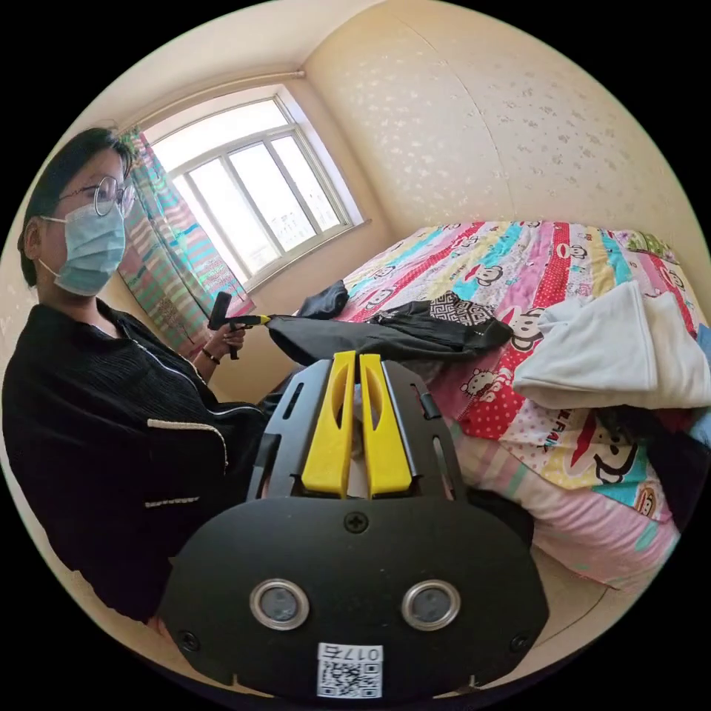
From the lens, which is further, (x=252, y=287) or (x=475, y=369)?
(x=252, y=287)

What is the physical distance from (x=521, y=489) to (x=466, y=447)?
132 millimetres

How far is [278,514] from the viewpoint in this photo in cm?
4.5

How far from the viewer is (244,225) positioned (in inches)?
58.39

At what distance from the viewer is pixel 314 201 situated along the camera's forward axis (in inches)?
69.86

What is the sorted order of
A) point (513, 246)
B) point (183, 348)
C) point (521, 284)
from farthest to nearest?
point (183, 348)
point (513, 246)
point (521, 284)

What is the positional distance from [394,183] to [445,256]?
4.242 feet

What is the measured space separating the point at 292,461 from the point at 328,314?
1012 mm

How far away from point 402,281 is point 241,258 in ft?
4.95

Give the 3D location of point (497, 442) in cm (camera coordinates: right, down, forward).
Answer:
(25.7, 14.4, 31.0)

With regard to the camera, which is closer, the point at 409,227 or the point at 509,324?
the point at 509,324

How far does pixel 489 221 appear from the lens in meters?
1.21

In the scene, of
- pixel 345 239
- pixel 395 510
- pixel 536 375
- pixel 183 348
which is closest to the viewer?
pixel 395 510

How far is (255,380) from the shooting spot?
5.917 ft

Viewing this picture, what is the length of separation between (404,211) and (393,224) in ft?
0.79

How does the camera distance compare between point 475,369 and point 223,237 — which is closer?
point 475,369

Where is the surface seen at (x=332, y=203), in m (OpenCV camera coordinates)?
(-0.257, -1.748, 1.872)

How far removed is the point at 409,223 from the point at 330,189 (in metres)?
0.92

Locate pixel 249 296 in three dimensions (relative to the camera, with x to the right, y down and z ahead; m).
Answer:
(-0.888, -0.555, 1.550)

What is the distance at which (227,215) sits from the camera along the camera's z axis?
4.436 ft

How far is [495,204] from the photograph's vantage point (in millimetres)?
1081

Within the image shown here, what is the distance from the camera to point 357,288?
1.24 metres

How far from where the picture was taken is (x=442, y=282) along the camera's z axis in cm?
82.9
